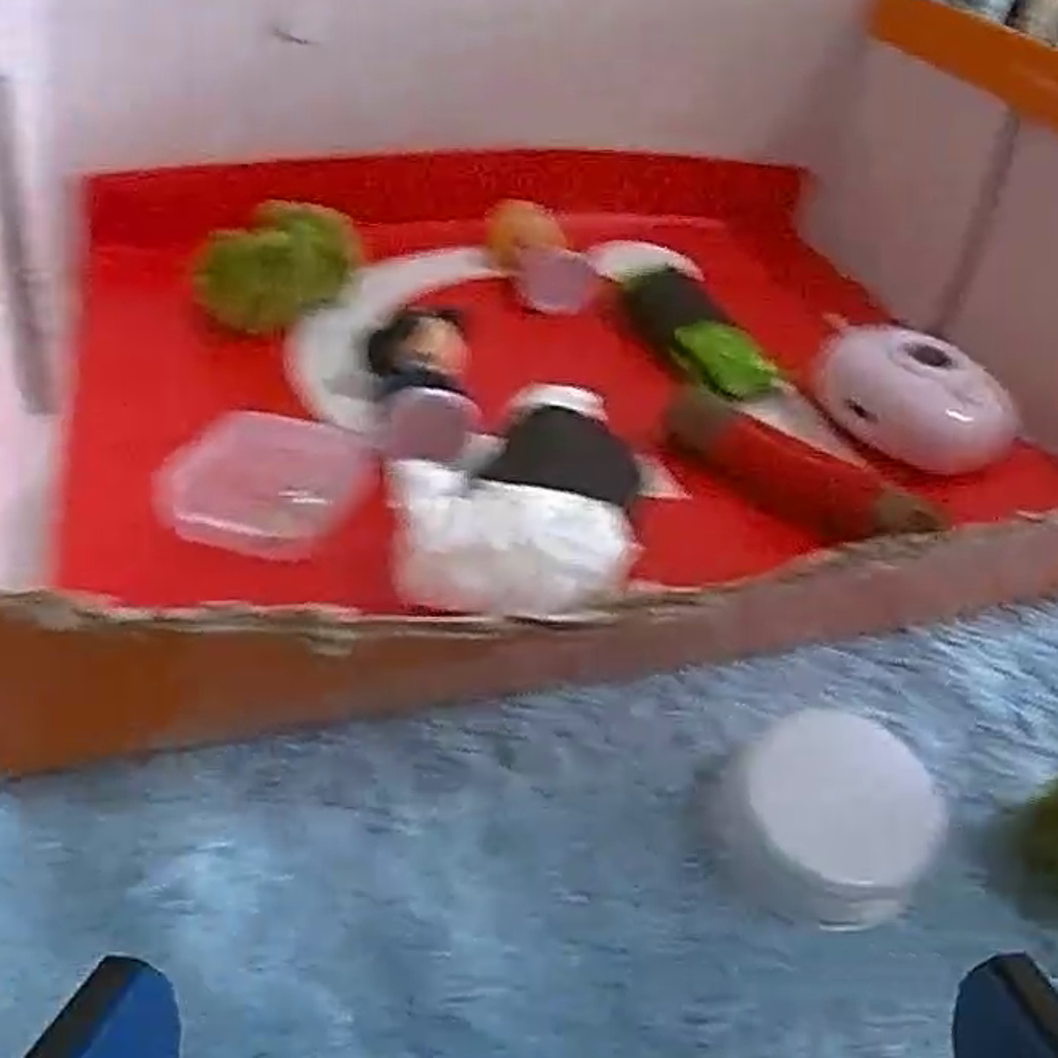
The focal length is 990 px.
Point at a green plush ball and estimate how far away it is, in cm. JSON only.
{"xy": [266, 264], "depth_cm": 23.3}
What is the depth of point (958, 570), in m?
0.195
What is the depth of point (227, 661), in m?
0.138
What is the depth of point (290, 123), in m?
0.263
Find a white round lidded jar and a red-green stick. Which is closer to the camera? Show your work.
White round lidded jar: pixel (830, 820), depth ~ 16.3 cm
Red-green stick: pixel (789, 458), depth ~ 22.1 cm
Comparison: 16.3 < 22.1
Closer: white round lidded jar
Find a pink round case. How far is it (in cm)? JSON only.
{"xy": [918, 401], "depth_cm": 23.7}
